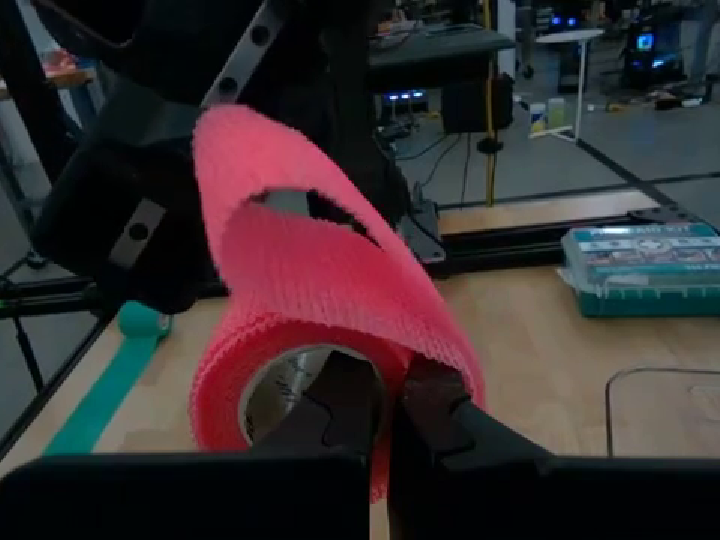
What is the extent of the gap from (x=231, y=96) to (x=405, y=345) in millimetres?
121

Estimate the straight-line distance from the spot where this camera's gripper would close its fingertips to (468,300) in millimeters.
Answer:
464

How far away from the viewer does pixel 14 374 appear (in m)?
1.777

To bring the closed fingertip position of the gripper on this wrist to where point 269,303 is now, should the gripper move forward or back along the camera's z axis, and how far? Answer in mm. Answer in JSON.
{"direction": "back", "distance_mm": 20}

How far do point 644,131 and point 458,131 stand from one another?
1198 mm

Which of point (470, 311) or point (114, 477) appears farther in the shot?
point (470, 311)

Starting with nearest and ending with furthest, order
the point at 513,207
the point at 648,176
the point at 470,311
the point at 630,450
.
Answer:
1. the point at 630,450
2. the point at 470,311
3. the point at 513,207
4. the point at 648,176

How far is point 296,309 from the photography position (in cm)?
8.8

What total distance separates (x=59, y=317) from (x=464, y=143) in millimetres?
3130

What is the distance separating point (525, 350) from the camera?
475mm

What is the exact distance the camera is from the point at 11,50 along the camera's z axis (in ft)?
1.609

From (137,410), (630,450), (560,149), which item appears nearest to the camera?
(630,450)

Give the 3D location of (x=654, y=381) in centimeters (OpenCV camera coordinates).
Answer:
(24.6, 9.4, 42.2)

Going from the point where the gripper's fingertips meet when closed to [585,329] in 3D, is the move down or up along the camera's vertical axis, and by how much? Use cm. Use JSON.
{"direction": "down", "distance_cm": 3.9}

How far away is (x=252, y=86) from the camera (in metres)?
0.170

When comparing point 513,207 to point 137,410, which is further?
point 513,207

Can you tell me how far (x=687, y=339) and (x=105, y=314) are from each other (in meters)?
0.667

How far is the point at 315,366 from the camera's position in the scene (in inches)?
3.65

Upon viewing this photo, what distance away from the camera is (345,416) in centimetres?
6.7

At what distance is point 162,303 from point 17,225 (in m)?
3.743

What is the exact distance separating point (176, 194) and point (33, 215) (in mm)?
3159

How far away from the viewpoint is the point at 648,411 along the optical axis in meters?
0.397

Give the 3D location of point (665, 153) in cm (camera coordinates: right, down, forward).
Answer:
(178.0, -68.0, 296.0)

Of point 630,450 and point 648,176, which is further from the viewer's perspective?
point 648,176

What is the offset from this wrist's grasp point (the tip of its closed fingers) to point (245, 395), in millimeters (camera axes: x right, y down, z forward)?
(-25, 6, -15)

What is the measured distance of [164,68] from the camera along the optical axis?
0.545 ft

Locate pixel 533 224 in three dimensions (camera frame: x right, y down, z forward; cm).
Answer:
(22.7, -6.0, 65.6)
